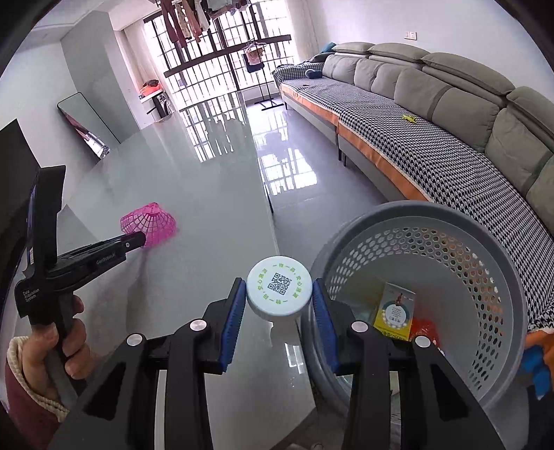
1. what is distance between the spot at pixel (x=359, y=89) and the spot at pixel (x=421, y=182)
(Unit: metres) Format: JSON
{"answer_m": 1.434}
2. From where this photo was taken, how far away is the spot at pixel (x=220, y=192) (metres)? Format: JSON
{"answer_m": 0.281}
3. The spot at pixel (x=390, y=355): more than 0.1 metres from the lens or not? Format: JSON
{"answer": false}
4. Less than 0.3 metres from the camera: is that where the spot at pixel (x=421, y=182) is? Format: JSON
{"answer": false}
5. The spot at pixel (x=345, y=338) — depth (metres)? Format: JSON
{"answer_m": 0.071}
6. Find the real distance, not the image one, between the spot at pixel (x=390, y=355) and the spot at pixel (x=220, y=192). (Unit: metres) Format: JSON
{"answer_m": 0.267}
7. Need depth of the spot at pixel (x=302, y=139) from the camera. (Unit: metres) Format: JSON
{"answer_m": 1.963}
